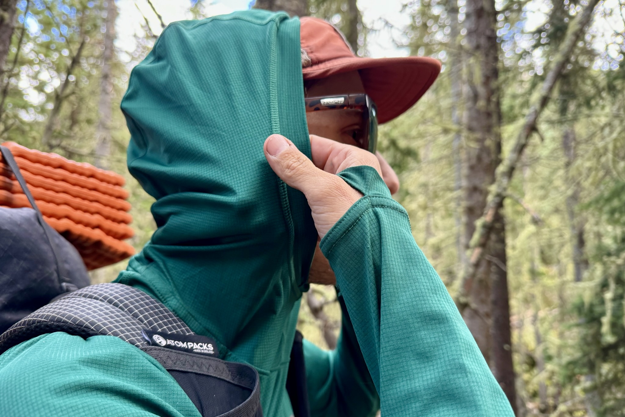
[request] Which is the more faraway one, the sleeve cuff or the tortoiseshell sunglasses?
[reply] the tortoiseshell sunglasses
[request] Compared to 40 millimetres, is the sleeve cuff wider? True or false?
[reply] true
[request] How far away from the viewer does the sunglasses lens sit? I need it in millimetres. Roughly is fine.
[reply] about 557 millimetres
